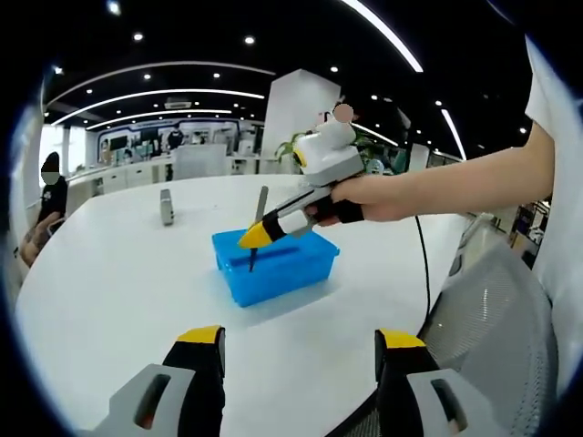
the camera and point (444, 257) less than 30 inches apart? Yes.
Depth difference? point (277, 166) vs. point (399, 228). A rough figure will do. 92 inches.
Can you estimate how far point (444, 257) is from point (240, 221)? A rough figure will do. 23 inches.
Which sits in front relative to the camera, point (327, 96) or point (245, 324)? Point (245, 324).
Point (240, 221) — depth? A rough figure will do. 18 inches.
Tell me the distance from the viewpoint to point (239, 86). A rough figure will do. 127 inches.
